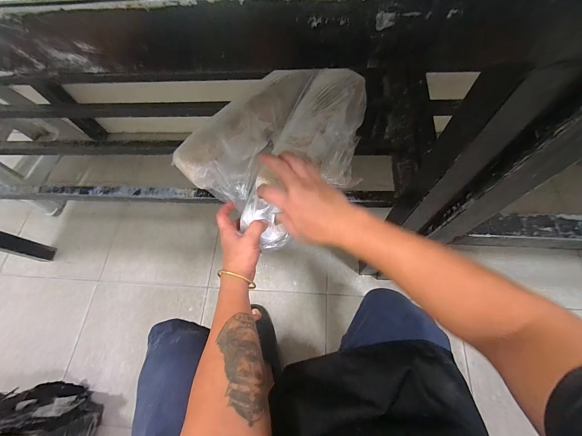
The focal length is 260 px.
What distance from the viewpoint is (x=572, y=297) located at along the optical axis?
2.654 feet

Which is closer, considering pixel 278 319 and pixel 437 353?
pixel 437 353

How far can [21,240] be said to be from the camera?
86.9 centimetres

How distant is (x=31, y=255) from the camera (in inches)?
35.96

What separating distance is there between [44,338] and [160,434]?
82.0cm

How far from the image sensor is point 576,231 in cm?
43.9

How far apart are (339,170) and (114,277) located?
87.0 cm

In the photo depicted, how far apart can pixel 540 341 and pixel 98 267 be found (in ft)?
3.830

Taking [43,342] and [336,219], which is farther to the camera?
[43,342]

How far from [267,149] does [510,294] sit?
0.418m

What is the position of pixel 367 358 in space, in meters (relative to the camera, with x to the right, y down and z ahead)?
(0.130, 0.241, 0.452)

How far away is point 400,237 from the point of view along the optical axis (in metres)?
0.334

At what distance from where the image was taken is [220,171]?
1.578ft

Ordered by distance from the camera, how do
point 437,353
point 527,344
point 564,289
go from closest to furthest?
point 527,344 → point 437,353 → point 564,289

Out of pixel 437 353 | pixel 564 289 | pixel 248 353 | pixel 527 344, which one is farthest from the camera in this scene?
pixel 564 289

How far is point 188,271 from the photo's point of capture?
90.8cm

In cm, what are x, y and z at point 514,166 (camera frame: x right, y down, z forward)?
(22.9, -5.3, 27.1)

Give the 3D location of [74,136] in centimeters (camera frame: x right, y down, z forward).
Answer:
(-87.0, -32.8, 106.0)

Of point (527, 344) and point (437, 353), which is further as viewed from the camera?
point (437, 353)

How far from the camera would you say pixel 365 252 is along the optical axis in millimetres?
351

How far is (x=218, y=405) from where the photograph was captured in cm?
29.3

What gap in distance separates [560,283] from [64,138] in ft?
5.933

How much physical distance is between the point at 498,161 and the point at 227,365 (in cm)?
39.1
